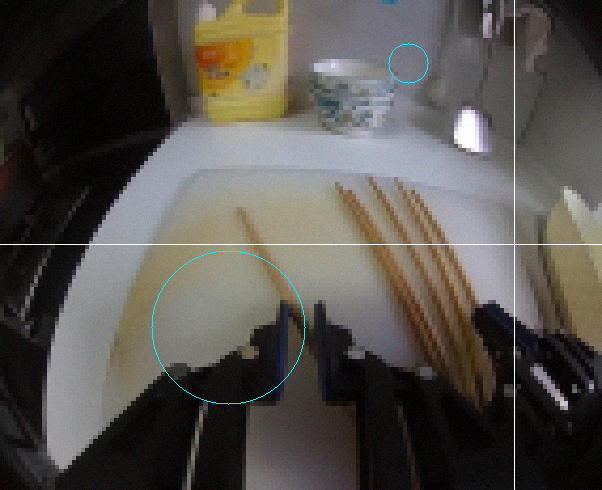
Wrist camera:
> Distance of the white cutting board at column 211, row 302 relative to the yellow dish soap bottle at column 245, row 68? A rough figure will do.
31 cm.
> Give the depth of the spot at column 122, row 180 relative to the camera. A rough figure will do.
25 cm.
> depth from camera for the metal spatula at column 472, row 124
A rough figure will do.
26 cm.
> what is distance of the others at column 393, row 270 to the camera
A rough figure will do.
15 cm.
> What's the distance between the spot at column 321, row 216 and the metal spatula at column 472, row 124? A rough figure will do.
34 cm.
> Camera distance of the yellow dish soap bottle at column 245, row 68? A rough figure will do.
24 cm.
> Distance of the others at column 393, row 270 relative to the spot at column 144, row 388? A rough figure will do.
18 cm.
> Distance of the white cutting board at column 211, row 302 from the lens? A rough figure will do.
14 cm.
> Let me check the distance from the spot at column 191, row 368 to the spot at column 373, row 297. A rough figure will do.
12 cm.
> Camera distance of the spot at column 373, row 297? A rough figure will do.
14 cm.
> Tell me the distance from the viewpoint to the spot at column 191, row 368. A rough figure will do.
11 cm.
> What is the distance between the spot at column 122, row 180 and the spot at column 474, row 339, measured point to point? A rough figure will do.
43 cm.
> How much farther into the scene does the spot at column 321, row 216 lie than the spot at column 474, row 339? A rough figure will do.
6 cm.
